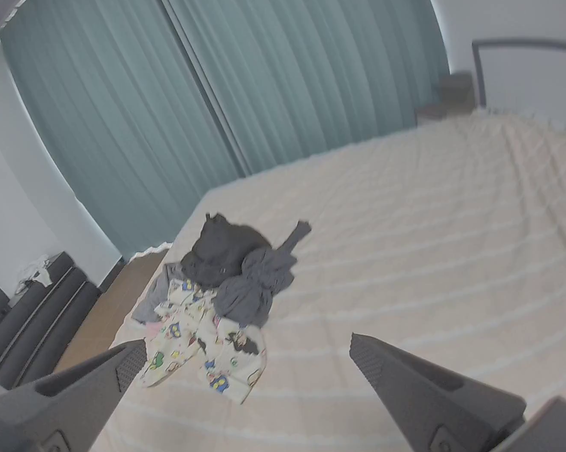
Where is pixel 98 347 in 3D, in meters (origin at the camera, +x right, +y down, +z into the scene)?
(-1.236, 0.853, 1.074)

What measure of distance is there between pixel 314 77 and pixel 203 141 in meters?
0.88

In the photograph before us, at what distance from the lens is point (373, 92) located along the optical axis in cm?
138.3

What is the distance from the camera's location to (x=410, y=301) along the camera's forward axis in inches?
15.97

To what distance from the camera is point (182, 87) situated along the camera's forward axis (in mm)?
1263

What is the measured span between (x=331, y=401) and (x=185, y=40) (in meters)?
1.81

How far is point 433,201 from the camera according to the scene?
63.0cm

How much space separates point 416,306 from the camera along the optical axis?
0.39 m

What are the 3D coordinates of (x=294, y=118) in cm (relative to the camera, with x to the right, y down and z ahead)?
(9.5, -73.6, 145.6)

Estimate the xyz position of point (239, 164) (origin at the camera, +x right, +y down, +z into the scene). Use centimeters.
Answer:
(-30.7, -44.9, 157.2)

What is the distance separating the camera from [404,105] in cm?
146.0

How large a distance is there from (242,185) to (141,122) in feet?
3.15

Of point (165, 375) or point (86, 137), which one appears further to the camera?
point (86, 137)

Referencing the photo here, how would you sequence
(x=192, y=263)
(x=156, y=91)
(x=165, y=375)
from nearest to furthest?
(x=165, y=375), (x=192, y=263), (x=156, y=91)

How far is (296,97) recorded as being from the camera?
1.38 meters

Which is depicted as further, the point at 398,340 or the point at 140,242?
the point at 140,242

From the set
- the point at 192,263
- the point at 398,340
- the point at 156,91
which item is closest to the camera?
the point at 398,340

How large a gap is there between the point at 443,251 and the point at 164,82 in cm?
174.2

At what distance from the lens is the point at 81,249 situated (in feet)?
4.96

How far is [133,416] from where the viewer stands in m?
0.31

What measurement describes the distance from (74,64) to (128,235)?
1.64 m

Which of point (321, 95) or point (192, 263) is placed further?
point (321, 95)

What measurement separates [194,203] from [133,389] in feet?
5.13
